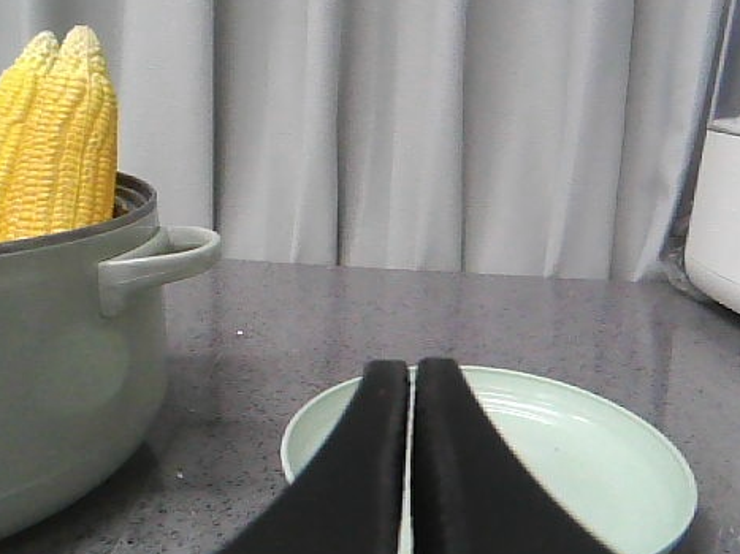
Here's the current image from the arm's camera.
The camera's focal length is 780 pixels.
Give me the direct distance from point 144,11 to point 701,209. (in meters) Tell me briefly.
Roughly 0.552 m.

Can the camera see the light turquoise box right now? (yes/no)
No

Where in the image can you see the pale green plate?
575,455

